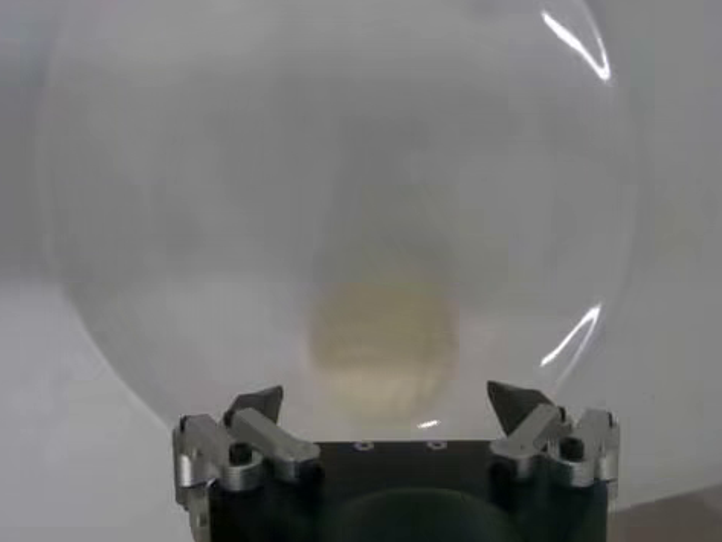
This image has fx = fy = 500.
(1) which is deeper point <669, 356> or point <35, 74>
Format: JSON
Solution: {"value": "point <669, 356>"}
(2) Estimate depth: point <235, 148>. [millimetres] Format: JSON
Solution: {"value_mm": 255}
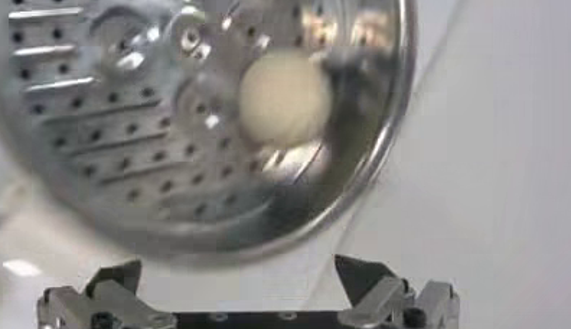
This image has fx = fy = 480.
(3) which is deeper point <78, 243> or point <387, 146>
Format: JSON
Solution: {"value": "point <387, 146>"}
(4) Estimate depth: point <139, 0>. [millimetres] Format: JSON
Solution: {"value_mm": 313}
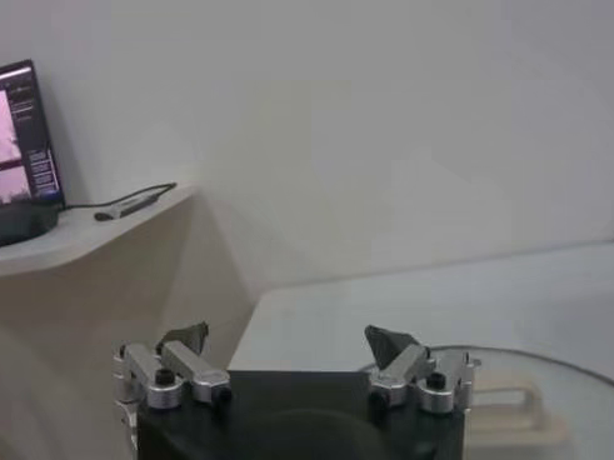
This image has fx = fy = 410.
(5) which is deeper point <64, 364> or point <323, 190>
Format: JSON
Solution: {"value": "point <64, 364>"}
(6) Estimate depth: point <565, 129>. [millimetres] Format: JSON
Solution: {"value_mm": 614}
